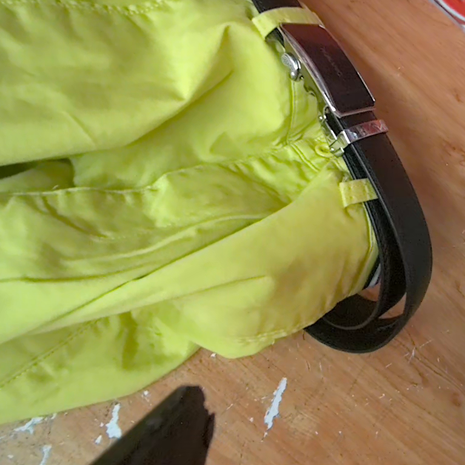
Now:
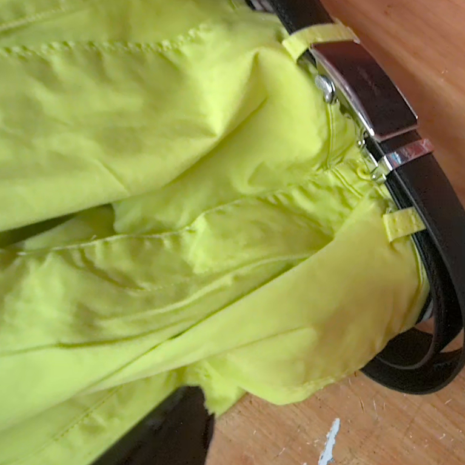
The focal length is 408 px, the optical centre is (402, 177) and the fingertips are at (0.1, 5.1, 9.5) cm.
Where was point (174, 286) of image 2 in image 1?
[137, 236]
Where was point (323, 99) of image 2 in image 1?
[288, 76]
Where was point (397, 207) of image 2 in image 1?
[352, 177]
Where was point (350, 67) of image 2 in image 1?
[316, 49]
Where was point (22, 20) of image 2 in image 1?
out of view
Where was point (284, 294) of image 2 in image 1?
[245, 246]
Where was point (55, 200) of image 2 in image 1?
[22, 145]
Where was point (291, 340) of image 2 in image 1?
[250, 289]
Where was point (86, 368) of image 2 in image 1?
[51, 302]
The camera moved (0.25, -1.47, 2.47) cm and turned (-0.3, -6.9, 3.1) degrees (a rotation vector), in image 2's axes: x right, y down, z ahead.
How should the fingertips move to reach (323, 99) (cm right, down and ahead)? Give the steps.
In image 1: (288, 76)
Lens distortion: small, but non-square pixels can throw off triangulation
Depth ≈ 24.1 cm
Right of the camera ≈ -4.7 cm
Down from the camera ≈ -4.3 cm
Offset = (right, down, depth) − fingertips = (-4.7, -4.3, 24.1) − (0.1, 5.1, 9.5) = (-4.8, -9.4, 14.6) cm
Would the fingertips close on that exact spot? no
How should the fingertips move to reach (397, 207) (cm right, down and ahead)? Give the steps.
In image 1: (352, 177)
Lens distortion: small, but non-square pixels can throw off triangulation
Depth ≈ 21.5 cm
Right of the camera = (x − centre x) × depth / focal length = (397 − 402) × 21.5 / 408 = -0.3 cm
Down from the camera = (y − centre y) × depth / focal length = (207 − 177) × 21.5 / 408 = 1.6 cm
Offset = (right, down, depth) − fingertips = (-0.3, 1.6, 21.5) − (0.1, 5.1, 9.5) = (-0.4, -3.5, 12.0) cm
Would the fingertips close on that exact spot? no
